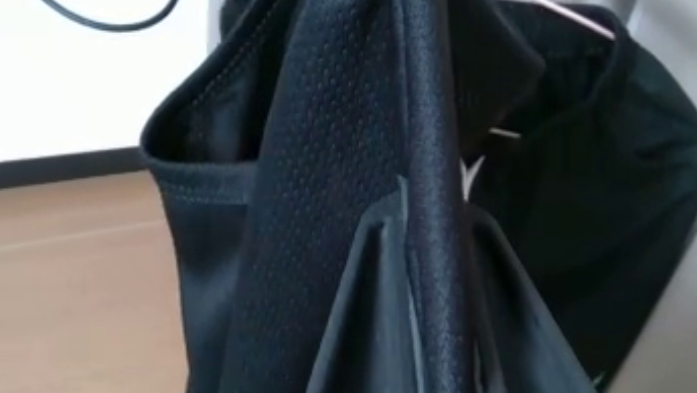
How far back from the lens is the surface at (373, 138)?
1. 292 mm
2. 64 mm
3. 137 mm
3
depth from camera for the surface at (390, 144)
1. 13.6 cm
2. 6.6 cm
1
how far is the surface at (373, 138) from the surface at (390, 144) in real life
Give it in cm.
0.4 cm
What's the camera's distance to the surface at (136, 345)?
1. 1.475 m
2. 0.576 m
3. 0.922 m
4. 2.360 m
1
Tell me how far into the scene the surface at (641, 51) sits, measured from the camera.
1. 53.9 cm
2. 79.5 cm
1
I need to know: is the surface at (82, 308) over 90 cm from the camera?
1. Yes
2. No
1
